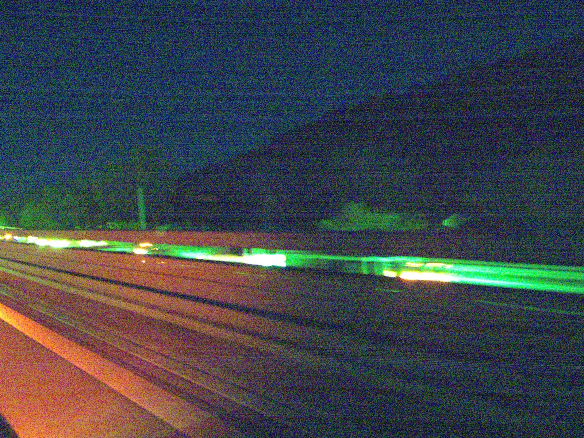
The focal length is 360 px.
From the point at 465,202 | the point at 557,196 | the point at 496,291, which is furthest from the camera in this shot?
the point at 465,202

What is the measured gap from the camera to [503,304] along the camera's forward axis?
206cm

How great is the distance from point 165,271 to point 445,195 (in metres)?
64.4

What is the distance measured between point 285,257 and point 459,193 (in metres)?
75.3

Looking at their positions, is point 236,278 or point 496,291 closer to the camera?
point 496,291

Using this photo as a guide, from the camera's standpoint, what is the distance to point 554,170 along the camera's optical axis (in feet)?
117

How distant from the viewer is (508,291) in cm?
205

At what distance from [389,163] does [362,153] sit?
3325 mm

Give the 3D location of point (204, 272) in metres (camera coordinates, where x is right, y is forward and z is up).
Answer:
(-5.59, 22.72, -3.32)

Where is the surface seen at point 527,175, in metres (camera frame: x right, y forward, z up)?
(24.93, 40.73, 4.56)

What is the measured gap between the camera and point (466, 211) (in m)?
74.2

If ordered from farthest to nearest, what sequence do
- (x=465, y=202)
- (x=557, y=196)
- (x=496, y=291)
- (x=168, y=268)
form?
(x=465, y=202)
(x=557, y=196)
(x=168, y=268)
(x=496, y=291)

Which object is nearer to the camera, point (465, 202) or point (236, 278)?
point (236, 278)

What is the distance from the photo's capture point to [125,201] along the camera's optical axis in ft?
249

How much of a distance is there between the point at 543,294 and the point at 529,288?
3.1 inches

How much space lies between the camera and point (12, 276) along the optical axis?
33.2ft

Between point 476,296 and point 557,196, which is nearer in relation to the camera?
point 476,296

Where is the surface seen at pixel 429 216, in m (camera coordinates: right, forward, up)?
(14.30, 39.32, 0.30)

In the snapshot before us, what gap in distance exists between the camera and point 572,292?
6.19ft

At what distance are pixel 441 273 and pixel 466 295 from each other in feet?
1.15

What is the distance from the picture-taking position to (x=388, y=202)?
40.6 meters

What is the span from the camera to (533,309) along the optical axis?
1.95 metres

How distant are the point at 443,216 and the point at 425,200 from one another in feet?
124
